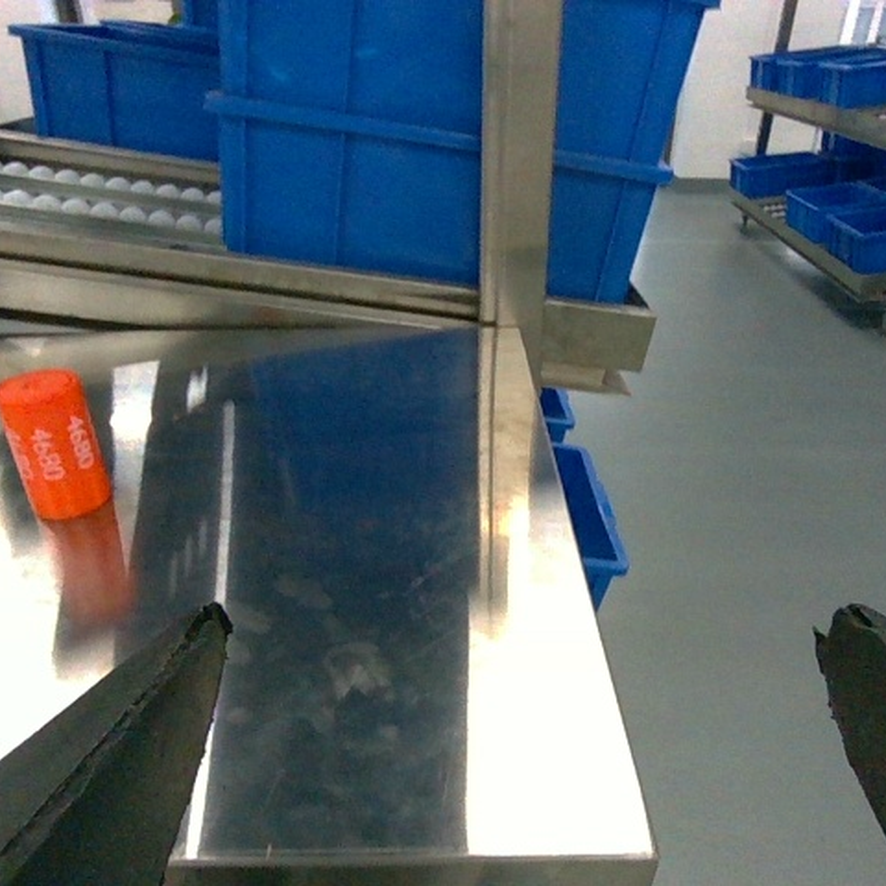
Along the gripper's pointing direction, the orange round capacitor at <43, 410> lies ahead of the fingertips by 11.7 inches.
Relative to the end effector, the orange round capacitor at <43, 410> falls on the left.
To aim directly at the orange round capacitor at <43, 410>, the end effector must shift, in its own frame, down.
